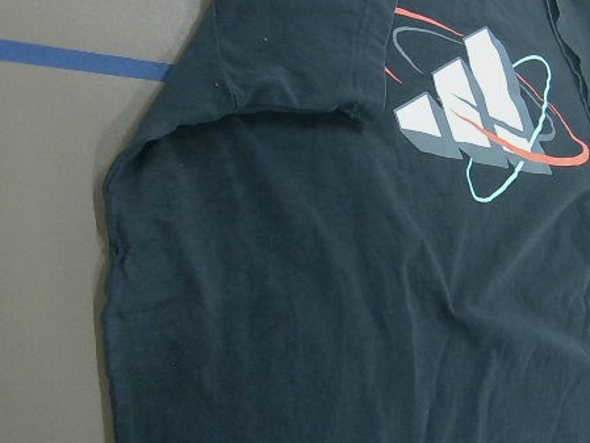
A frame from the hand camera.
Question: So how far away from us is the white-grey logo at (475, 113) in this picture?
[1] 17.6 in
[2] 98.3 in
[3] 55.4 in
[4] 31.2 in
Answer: [1] 17.6 in

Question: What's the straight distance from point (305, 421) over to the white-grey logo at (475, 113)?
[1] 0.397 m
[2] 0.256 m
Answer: [2] 0.256 m

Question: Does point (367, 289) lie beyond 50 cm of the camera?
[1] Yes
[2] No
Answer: [2] No

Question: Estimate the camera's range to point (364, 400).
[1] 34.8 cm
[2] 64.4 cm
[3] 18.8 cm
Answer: [1] 34.8 cm

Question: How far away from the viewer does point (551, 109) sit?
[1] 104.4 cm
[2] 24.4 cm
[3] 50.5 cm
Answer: [3] 50.5 cm

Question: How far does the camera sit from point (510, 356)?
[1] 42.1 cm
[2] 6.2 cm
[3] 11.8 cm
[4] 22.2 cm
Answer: [1] 42.1 cm

